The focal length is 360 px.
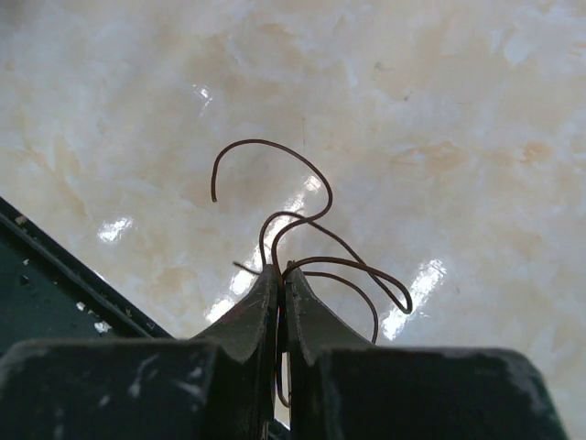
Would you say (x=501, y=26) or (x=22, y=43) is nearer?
(x=501, y=26)

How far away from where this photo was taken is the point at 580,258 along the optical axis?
19.0 cm

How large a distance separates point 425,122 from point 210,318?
166mm

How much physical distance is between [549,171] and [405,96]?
87mm

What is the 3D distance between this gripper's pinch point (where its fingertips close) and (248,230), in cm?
6.4

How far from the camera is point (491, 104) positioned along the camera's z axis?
0.191 meters

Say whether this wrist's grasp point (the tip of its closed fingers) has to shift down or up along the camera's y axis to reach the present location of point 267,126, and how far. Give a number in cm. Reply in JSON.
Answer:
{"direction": "up", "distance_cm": 7.4}

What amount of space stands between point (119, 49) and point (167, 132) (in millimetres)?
57

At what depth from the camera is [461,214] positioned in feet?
0.641

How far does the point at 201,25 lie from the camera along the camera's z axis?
204 mm

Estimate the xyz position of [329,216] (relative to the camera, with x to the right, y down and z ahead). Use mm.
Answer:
(20, -4, 202)

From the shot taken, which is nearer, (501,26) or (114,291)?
(501,26)

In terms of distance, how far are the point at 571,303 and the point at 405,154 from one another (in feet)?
0.397

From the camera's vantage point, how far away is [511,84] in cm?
18.9

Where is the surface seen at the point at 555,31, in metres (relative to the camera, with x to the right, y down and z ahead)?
(0.137, -0.100, 0.186)

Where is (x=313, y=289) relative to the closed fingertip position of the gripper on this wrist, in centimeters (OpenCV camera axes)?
(1.6, 1.8, 5.7)

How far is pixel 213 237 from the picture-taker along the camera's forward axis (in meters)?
0.210

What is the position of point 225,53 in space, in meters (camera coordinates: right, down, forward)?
(-0.038, -0.096, 0.203)

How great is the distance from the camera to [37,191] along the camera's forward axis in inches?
8.62

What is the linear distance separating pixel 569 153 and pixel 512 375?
8.17 inches

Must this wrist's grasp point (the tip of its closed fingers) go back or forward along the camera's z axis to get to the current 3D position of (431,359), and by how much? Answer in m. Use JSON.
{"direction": "back", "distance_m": 0.116}

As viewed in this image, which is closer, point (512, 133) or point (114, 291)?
point (512, 133)

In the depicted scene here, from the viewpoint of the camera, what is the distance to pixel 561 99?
187mm

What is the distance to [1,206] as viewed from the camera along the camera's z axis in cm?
22.3

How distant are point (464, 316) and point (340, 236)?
0.269ft
